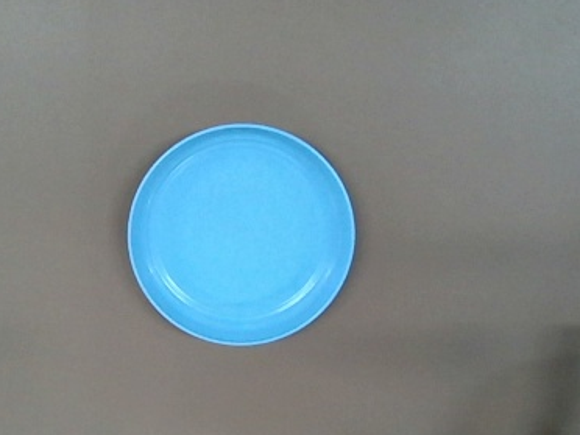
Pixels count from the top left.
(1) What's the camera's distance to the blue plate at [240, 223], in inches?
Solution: About 21.3 in
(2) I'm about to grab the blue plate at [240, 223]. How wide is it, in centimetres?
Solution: About 20.0 cm
